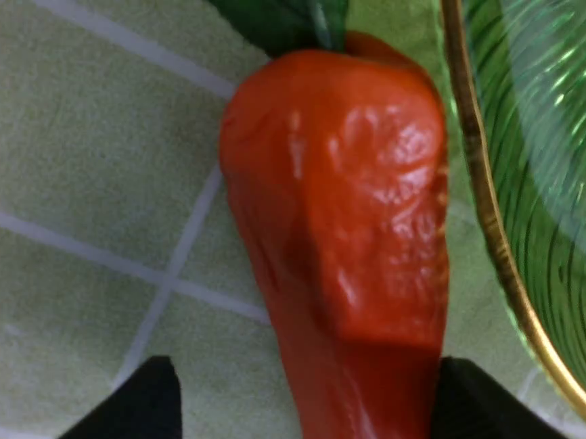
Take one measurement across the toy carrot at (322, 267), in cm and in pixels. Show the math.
Actual size ~ 3.4 cm
Endpoints: (253, 269), (448, 266)
Size in pixels = sqrt((448 - 253)**2 + (269 - 266)**2) = 195 px
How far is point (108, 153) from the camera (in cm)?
11.6
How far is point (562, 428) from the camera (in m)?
0.166
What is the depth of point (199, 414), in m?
0.134
